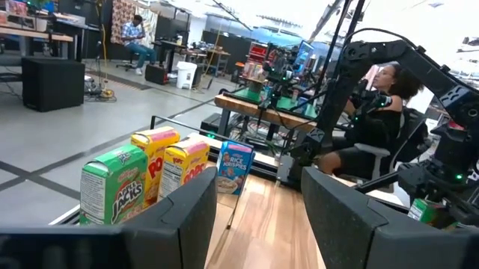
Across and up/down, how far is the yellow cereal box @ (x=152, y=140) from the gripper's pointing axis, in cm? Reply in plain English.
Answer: In the tool frame, pointing the fingers straight at the yellow cereal box @ (x=152, y=140) calls for a shift of 15.0 centimeters left and 8.1 centimeters down.
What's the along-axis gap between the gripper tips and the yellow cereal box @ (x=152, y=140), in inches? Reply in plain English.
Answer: In the gripper's forward direction, the gap from the tips to the yellow cereal box @ (x=152, y=140) measures 10.2 inches.
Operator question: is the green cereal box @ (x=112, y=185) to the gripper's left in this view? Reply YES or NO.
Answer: YES
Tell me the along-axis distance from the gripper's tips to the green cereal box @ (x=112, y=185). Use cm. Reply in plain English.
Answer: Along where the gripper points, the separation between its tips and the green cereal box @ (x=112, y=185) is 15.4 centimeters.
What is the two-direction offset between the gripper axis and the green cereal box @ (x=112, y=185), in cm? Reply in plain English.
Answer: Aligning the claw with the green cereal box @ (x=112, y=185) in gripper coordinates takes 16.4 centimeters left and 9.9 centimeters down.
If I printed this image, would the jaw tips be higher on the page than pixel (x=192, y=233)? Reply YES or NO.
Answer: YES.
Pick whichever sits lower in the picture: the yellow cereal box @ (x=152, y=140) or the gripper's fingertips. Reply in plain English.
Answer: In the picture, the gripper's fingertips appear lower than the yellow cereal box @ (x=152, y=140).
